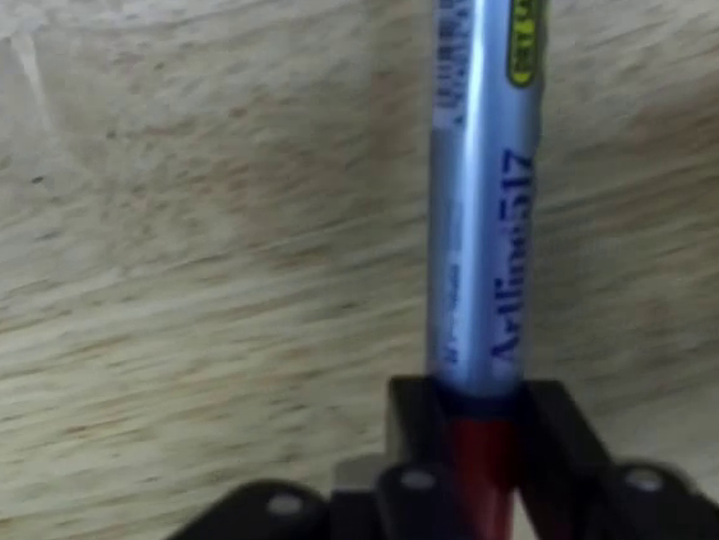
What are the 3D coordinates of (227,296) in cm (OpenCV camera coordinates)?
(-2.8, 0.6, 19.5)

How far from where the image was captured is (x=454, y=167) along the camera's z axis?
0.506ft

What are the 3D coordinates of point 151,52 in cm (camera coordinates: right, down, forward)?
(-4.0, -4.1, 17.9)

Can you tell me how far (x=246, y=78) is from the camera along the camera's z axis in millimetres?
182

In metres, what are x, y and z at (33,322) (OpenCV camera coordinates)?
(-0.069, 0.011, 0.193)

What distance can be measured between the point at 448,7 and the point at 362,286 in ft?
0.218

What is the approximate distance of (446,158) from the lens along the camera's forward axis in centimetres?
15.5

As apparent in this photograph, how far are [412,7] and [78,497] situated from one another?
12.8 cm

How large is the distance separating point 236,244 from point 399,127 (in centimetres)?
4.1

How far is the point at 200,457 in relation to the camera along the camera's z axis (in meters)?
0.206

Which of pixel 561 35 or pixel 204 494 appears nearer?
pixel 561 35

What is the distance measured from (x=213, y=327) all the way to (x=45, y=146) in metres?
0.050

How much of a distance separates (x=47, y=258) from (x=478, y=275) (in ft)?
0.295

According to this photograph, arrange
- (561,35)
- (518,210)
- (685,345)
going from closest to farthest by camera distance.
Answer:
(518,210)
(561,35)
(685,345)

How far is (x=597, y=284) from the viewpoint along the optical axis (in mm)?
202

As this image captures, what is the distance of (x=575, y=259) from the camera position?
200mm

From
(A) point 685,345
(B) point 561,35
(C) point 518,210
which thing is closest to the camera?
(C) point 518,210

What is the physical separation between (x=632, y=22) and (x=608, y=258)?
4.7 centimetres

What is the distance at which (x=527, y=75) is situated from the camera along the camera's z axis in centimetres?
15.0

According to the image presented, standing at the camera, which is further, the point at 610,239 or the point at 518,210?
the point at 610,239

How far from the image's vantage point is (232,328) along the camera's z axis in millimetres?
198

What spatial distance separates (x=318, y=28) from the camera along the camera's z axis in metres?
0.180
